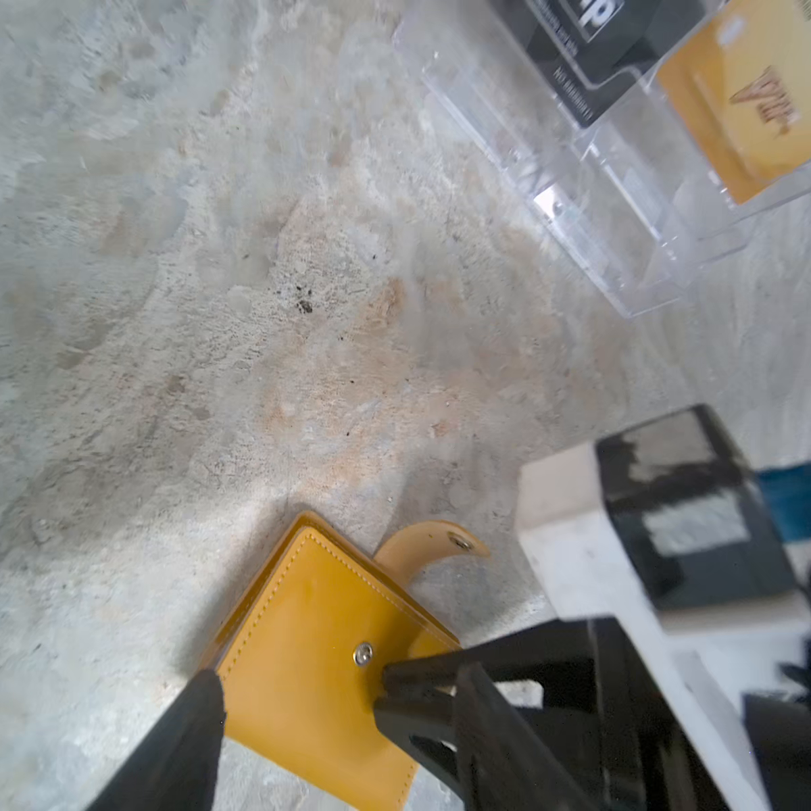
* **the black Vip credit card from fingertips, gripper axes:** Right: 10.2 centimeters, up: 13.5 centimeters, forward: 16.8 centimeters
